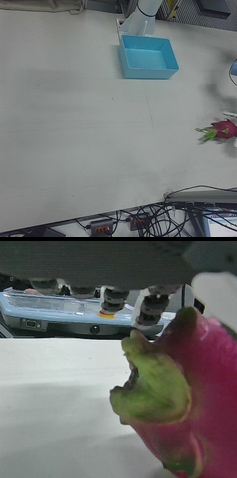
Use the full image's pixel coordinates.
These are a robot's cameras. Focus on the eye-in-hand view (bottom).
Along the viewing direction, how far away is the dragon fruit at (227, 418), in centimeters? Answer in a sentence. The dragon fruit at (227, 418) is at a depth of 15.4 centimeters.
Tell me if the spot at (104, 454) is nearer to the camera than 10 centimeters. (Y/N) N.
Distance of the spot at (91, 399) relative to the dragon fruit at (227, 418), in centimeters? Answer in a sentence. As the crow flies, the dragon fruit at (227, 418) to the spot at (91, 399) is 16.6 centimeters.
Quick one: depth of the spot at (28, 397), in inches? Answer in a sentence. The range from the camera to the spot at (28, 397) is 11.1 inches.
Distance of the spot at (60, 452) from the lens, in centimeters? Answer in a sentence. Relative to the camera, the spot at (60, 452) sits at a depth of 21.6 centimeters.
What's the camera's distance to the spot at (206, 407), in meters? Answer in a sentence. The camera sees the spot at (206, 407) at a depth of 0.155 meters.
